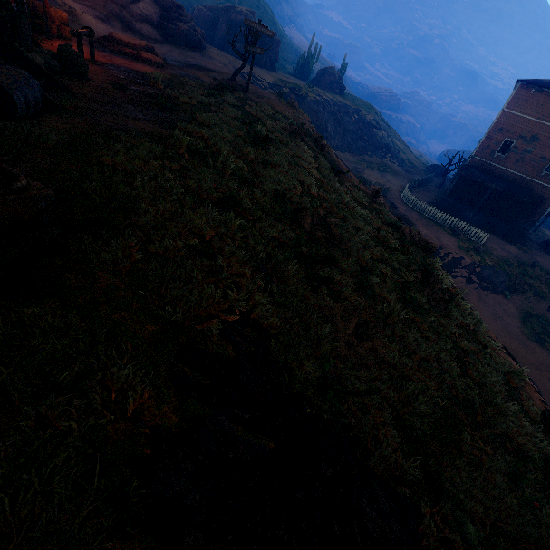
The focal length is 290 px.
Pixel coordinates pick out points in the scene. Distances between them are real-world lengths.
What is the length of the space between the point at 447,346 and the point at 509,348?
14913mm

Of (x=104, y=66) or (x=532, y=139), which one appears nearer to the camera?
(x=104, y=66)

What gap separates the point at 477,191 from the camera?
1098 inches

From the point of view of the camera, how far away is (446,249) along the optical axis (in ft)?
72.3

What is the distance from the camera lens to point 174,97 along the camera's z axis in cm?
1010

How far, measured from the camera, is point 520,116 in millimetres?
24439

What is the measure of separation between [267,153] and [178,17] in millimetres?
25021

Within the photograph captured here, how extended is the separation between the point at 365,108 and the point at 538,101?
24.9 metres

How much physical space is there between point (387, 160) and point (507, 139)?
16.3m

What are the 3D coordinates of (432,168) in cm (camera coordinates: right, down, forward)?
(2455, -1665, 4488)

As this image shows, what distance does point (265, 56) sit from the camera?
3898cm

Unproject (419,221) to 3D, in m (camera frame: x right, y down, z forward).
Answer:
(12.22, -4.54, 24.44)

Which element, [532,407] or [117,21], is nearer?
[532,407]

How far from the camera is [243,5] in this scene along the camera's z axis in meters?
53.1

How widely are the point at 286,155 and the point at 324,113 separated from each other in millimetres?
31692

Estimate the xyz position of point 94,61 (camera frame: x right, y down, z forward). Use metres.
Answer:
(-6.69, -7.95, 10.89)

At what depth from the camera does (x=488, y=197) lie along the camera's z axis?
27591mm

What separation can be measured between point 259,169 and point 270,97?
14964mm

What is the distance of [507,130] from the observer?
82.6 ft

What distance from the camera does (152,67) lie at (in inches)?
548

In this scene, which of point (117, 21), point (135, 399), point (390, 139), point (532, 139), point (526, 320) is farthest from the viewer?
point (390, 139)

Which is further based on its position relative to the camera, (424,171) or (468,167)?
(424,171)

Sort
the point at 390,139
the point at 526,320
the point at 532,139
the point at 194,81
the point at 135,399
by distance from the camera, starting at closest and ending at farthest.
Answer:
1. the point at 135,399
2. the point at 194,81
3. the point at 526,320
4. the point at 532,139
5. the point at 390,139
